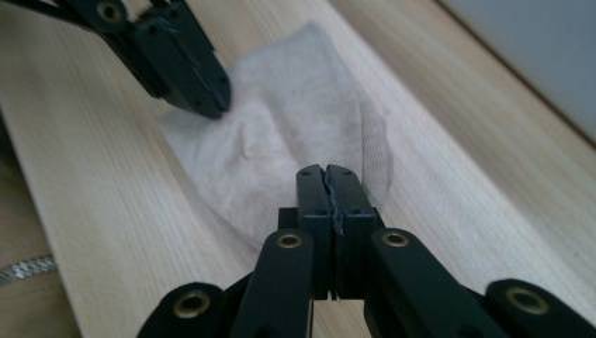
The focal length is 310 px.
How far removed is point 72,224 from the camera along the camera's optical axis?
0.445ft

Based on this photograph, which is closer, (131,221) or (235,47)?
(131,221)

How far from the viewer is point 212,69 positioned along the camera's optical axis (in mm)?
115

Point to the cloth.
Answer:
(295, 120)

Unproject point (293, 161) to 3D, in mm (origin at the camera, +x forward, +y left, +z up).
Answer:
(122, 2, 3)

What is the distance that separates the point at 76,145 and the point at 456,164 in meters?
0.178

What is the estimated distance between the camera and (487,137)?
13.7 cm

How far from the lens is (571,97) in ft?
0.414

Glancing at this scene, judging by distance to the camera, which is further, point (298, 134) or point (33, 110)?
point (33, 110)

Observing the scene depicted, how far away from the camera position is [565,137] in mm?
135

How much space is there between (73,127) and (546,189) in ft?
0.721

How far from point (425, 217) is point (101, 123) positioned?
0.158 metres

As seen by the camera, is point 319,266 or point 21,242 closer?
point 319,266

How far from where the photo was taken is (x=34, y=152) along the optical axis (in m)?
0.148

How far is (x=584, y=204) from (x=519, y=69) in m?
0.064

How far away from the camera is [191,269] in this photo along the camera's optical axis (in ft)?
0.417

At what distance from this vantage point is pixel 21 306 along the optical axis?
0.425 ft

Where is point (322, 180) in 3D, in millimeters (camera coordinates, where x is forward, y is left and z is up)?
(86, -7, -3)
